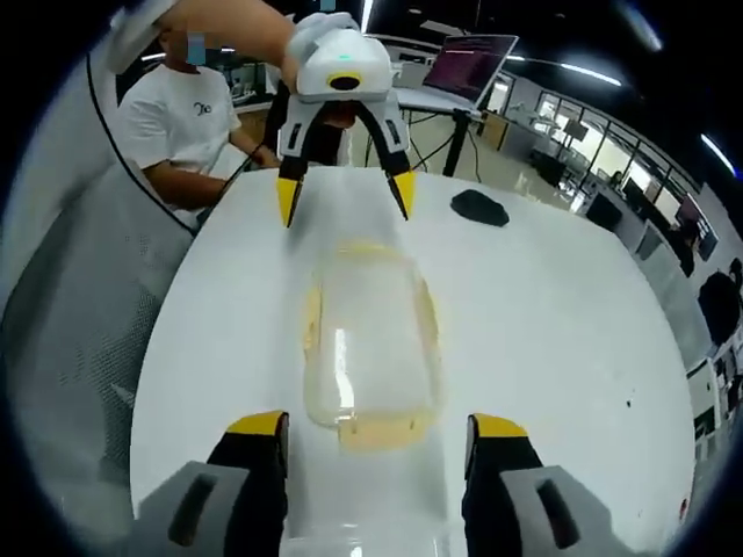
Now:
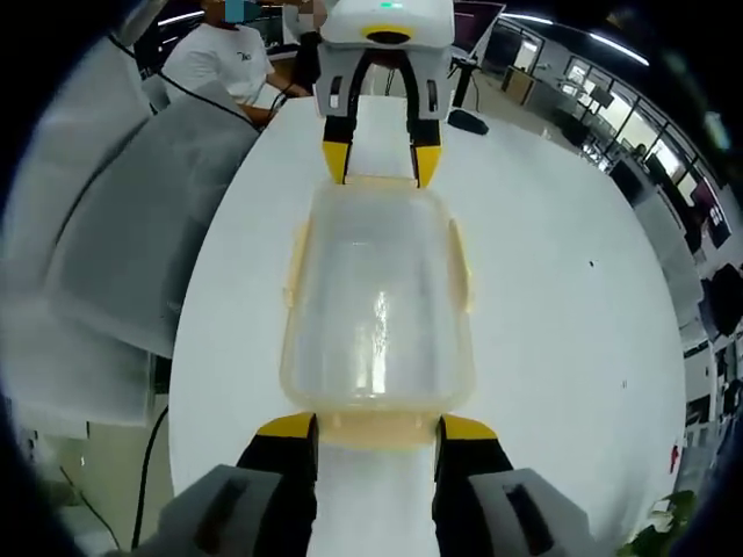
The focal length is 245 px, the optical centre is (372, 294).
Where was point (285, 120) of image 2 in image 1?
[224, 219]
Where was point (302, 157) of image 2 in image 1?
[237, 315]
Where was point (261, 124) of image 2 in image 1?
[215, 200]
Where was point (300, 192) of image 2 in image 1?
[237, 407]
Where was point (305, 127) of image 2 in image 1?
[249, 237]
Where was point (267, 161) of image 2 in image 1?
[189, 318]
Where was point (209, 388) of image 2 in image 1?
out of view
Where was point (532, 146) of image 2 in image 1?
[549, 228]
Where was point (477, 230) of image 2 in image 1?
hidden
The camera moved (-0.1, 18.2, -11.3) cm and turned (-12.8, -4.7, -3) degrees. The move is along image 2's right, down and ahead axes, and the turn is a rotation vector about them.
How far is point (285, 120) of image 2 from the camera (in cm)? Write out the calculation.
Match in image 1: (224, 219)
Lens distortion: too large to triangulate
Depth ~ 39.5 cm
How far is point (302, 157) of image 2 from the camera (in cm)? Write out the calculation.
Match in image 1: (237, 315)
Lens distortion: too large to triangulate
Depth ~ 33.1 cm
